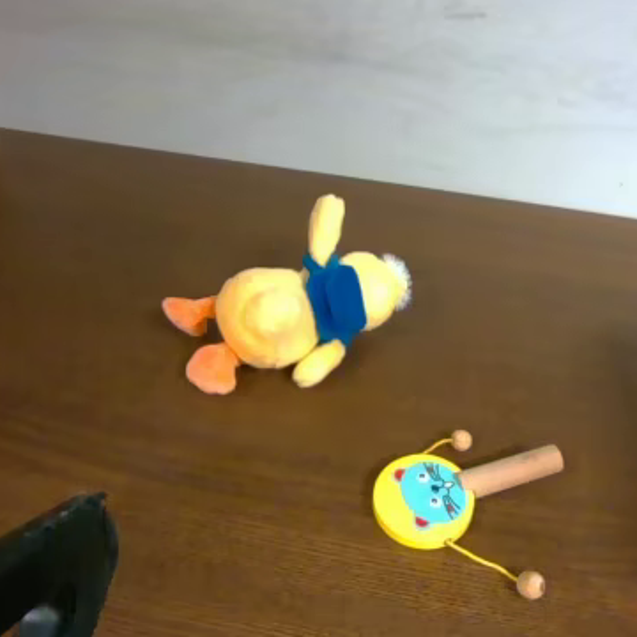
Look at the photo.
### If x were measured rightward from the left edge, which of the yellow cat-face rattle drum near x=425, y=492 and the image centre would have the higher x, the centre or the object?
The object.

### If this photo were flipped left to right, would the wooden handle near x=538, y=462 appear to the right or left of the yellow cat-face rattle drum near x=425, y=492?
Left.

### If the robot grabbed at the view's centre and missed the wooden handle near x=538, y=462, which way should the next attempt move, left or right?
Right.

